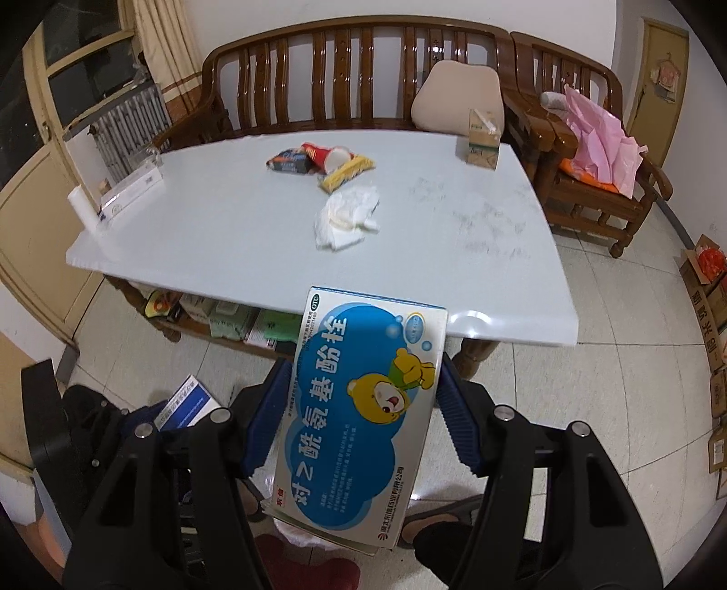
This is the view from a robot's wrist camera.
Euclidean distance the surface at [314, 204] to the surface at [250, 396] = 346 mm.
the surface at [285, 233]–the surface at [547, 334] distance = 339 mm.
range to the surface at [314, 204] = 390 mm.
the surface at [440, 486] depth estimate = 560 mm.
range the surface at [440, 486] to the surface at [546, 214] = 1055 mm.
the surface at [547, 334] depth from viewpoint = 246 mm.
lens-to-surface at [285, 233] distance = 355 mm.
